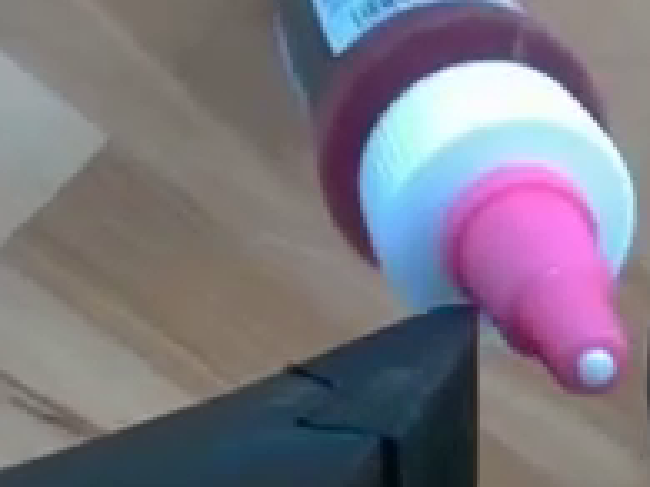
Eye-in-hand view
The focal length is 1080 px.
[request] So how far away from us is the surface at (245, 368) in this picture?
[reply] About 0.223 meters.
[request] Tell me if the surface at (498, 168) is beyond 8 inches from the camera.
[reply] no
